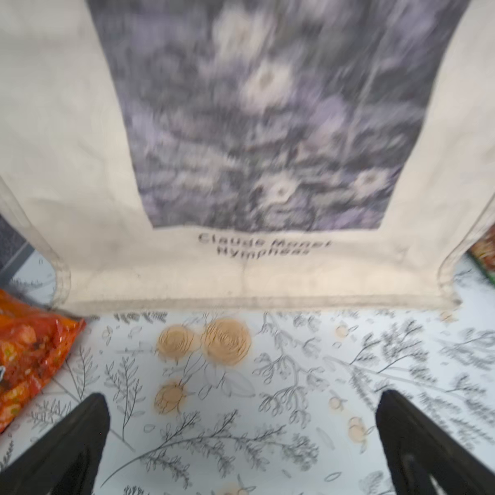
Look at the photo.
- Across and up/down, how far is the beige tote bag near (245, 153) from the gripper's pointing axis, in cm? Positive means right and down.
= (0.3, -6.1)
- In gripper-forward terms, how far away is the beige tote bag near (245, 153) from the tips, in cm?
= 9.6
